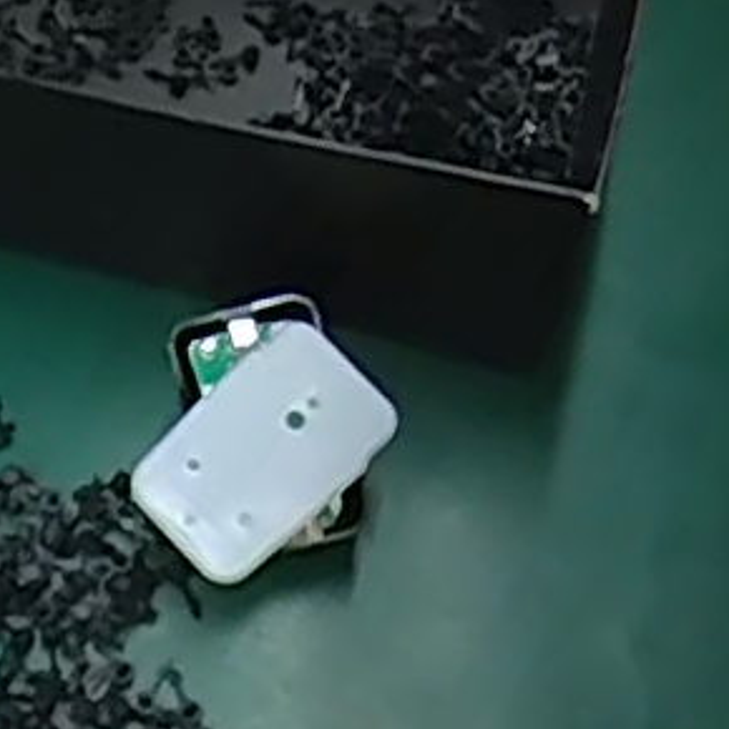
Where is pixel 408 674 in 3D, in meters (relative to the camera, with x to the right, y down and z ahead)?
(0.012, 0.084, 0.424)

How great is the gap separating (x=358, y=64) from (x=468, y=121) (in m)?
0.051

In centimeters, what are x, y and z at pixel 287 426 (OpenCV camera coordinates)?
(-2.1, 1.7, 41.9)

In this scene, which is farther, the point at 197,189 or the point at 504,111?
the point at 504,111

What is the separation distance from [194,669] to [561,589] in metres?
0.108

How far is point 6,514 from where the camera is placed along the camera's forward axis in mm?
429

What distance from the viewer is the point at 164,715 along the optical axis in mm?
407

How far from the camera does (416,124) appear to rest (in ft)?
1.636

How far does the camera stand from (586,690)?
0.428m

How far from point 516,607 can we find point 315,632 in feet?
0.192

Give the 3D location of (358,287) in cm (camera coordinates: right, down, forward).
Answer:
(-0.2, -2.3, 46.2)

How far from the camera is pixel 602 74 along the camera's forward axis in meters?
0.538

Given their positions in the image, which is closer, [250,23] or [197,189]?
[197,189]

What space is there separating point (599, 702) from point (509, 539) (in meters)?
0.053

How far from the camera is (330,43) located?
0.534m

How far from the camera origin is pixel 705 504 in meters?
0.464

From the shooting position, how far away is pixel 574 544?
0.452 m

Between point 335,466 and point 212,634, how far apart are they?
57mm

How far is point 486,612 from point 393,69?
7.60 inches

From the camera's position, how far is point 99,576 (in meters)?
0.424
